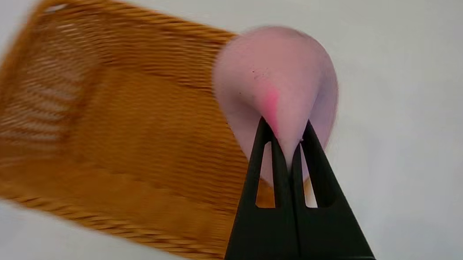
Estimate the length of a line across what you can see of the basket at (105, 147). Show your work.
Real span ≈ 19.6 cm
Opposite edges: (86, 225), (154, 12)
Span in pixels = sqrt((154 - 86)^2 + (225 - 12)^2) = 224 px
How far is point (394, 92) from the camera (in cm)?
34.8
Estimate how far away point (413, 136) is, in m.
0.333
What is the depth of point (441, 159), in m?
0.326
